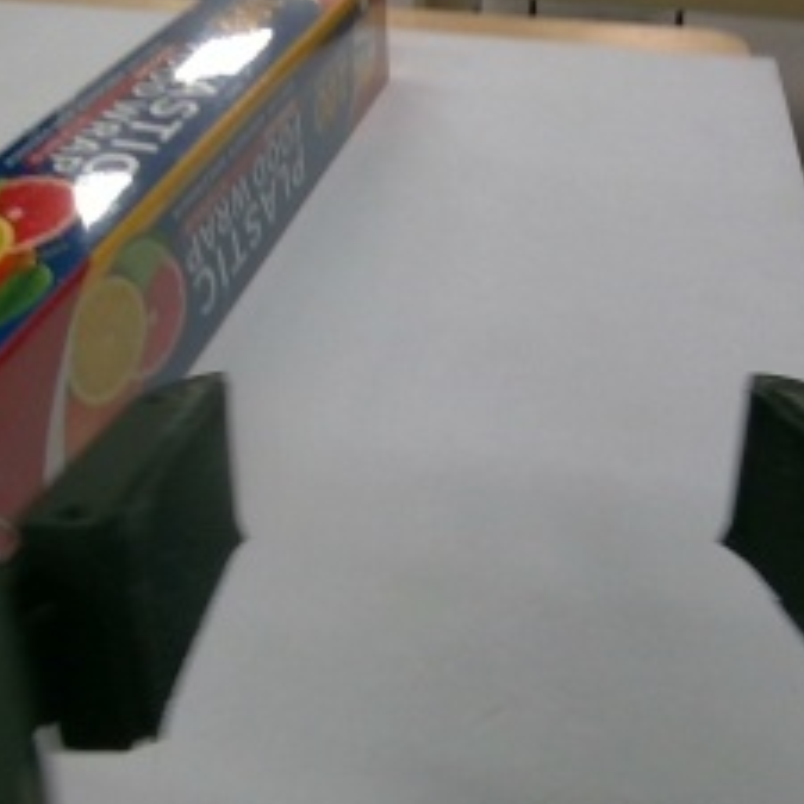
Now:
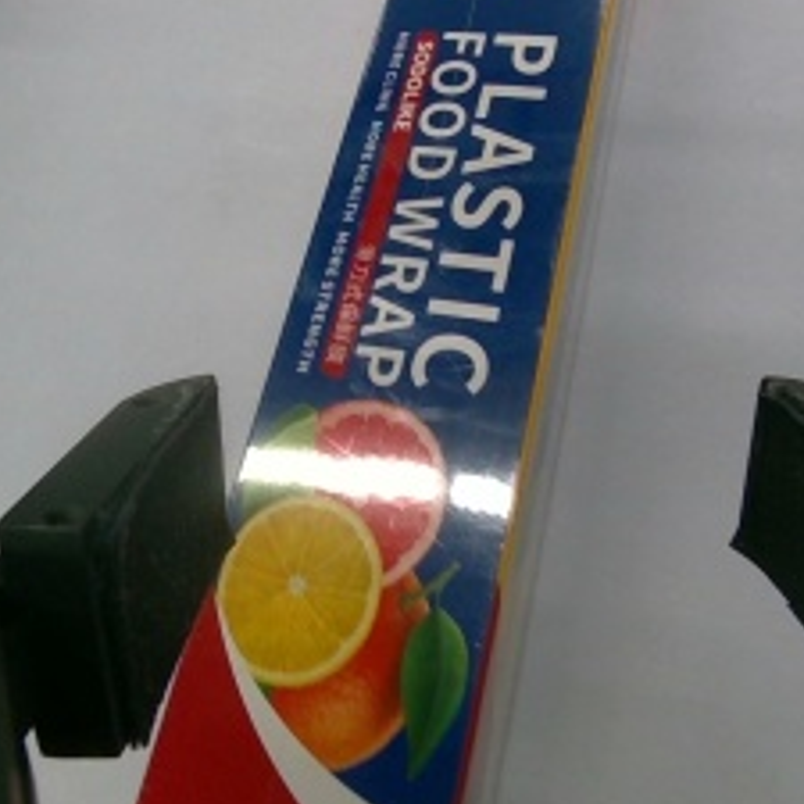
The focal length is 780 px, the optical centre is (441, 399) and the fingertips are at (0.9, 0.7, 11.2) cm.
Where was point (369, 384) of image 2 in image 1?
[51, 170]
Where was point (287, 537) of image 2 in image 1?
out of view
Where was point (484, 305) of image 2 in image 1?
[149, 144]
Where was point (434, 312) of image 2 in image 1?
[114, 145]
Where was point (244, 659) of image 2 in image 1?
out of view
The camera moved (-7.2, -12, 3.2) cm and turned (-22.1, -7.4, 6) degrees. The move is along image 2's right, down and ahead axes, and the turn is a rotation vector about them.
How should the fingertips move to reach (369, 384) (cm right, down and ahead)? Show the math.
In image 1: (51, 170)
Lens distortion: small
Corrected for the turn = (51, 170) rotated by (22.1, 7.4, -6) degrees = (66, -142)
Disparity in y = -142 - 384 = -526 px
Pixels from centre = -142 - 399 = -541 px
Depth = (focal length × move down - pixels from centre × move ahead) / disparity = (780 × (-12) - (-541) × 3.2) / (-526) = (-9360 - (-1731.2)) / (-526) = -7628.8 / (-526) = 14.5 cm
Right of the camera = (x - centre x) × depth / focal length = (369 - 441) × 14.5 / 780 = -1.3 cm
Down from the camera = (y - centre y) × depth / focal length = (384 - 399) × 14.5 / 780 = -0.3 cm
From the fingertips = (right, down, depth) - fingertips = (-1.3, -0.3, 14.5) - (0.9, 0.7, 11.2) = (-2.2, -1.0, 3.3) cm
Between the fingers? no
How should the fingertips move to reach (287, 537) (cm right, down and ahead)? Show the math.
In image 1: out of view, so can't triangulate
Depth by eye ≈ 13.5 cm
Right of the camera = (x - centre x) × depth / focal length = (287 - 441) × 13.5 / 780 = -2.7 cm
Down from the camera = (y - centre y) × depth / focal length = (537 - 399) × 13.5 / 780 = 2.4 cm
From the fingertips = (right, down, depth) - fingertips = (-2.7, 2.4, 13.5) - (0.9, 0.7, 11.2) = (-3.6, 1.7, 2.3) cm
Between the fingers? no
